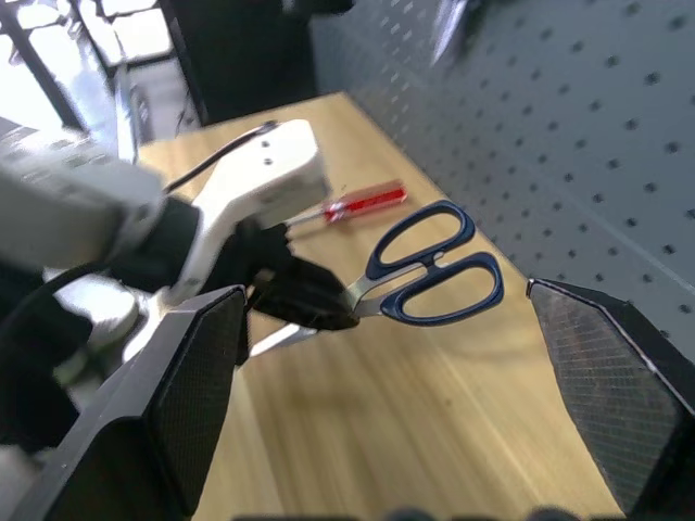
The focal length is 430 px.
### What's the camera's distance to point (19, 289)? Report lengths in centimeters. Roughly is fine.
Roughly 20 centimeters from the viewpoint.

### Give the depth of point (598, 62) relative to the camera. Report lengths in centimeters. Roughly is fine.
Around 23 centimeters.

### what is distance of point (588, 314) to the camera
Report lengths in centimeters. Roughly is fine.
Approximately 8 centimeters.

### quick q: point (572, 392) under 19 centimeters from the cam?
Yes

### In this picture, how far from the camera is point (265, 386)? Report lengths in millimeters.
Maybe 303 millimeters.

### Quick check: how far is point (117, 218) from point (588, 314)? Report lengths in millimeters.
185 millimeters or so.

